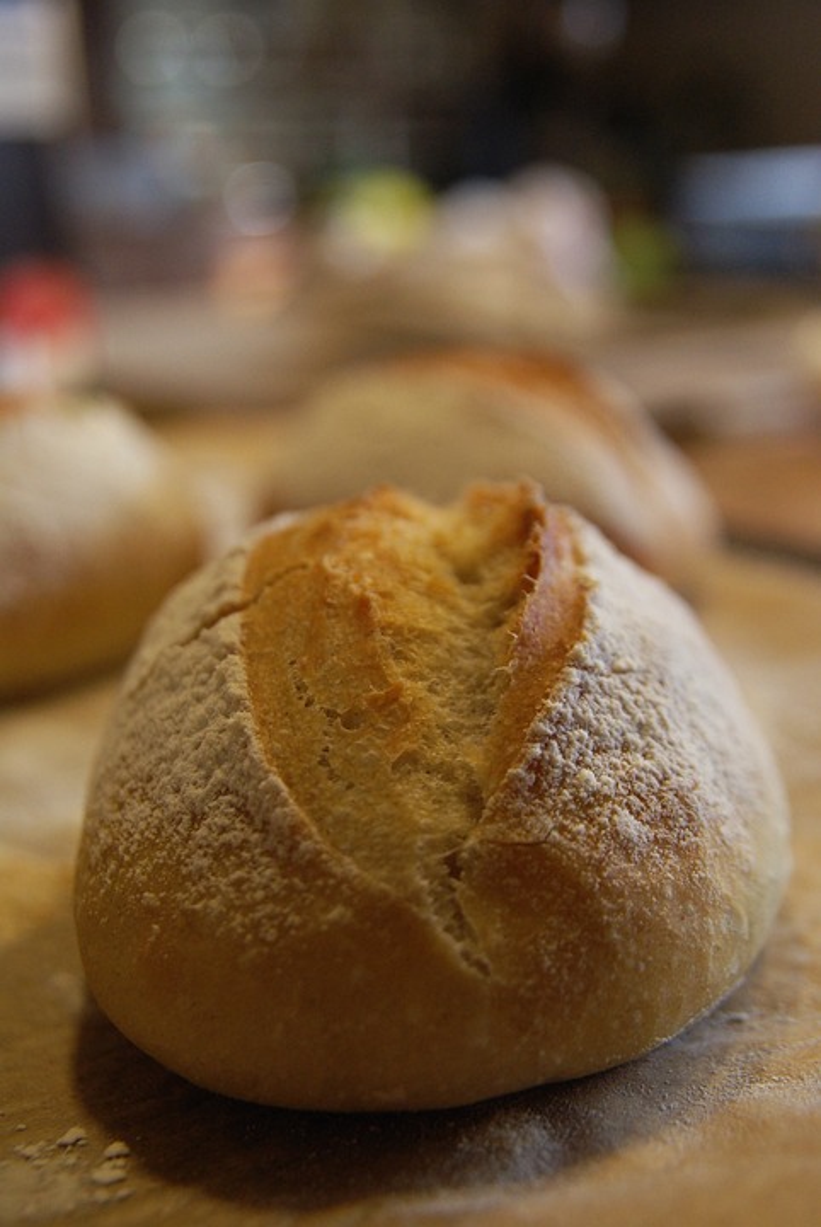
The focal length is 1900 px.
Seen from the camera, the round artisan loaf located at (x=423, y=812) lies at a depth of 0.326m.
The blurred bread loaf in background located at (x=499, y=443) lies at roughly 0.486m from the camera.
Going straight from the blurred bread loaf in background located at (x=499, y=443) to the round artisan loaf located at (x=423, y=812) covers 0.179m.
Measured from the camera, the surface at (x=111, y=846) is 0.341m away.
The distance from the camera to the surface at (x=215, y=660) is 0.347m.
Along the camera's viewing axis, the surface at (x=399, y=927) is 0.318m out.
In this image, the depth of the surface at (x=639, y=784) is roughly 0.333m.
